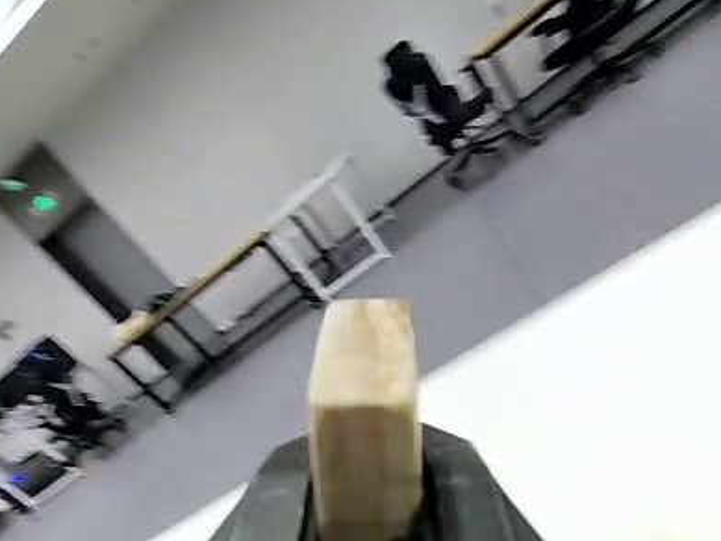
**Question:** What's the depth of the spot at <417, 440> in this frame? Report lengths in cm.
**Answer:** Approximately 6.2 cm.

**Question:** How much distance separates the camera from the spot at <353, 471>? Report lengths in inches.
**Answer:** 2.5 in from the camera.

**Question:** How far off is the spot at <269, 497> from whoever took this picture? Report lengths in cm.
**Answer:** Close to 6.9 cm.

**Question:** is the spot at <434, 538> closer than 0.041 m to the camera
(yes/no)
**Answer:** no

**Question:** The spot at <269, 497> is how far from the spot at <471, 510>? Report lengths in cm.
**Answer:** That's roughly 2.6 cm.

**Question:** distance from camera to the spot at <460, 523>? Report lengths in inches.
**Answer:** Around 2.5 in.

